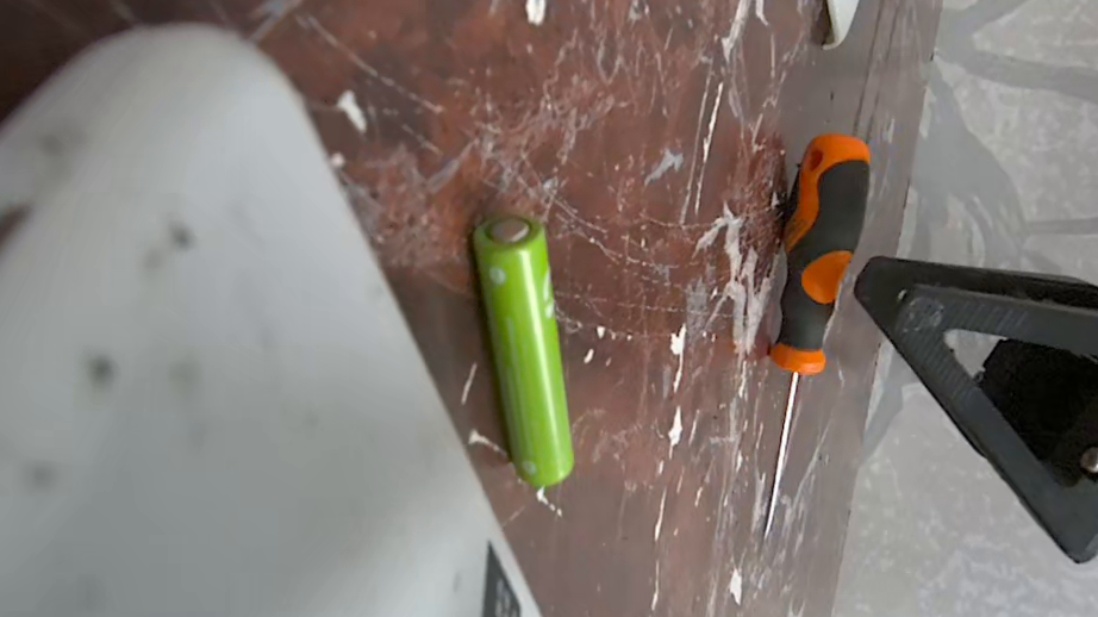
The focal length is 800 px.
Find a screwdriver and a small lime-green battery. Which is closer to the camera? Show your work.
Screwdriver: at (835, 169), depth ~ 27.2 cm
Small lime-green battery: at (510, 240), depth ~ 11.4 cm
Depths: 11.4 < 27.2
Answer: small lime-green battery
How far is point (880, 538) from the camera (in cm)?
70.9
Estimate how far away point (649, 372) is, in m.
0.192
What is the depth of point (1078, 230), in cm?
65.5
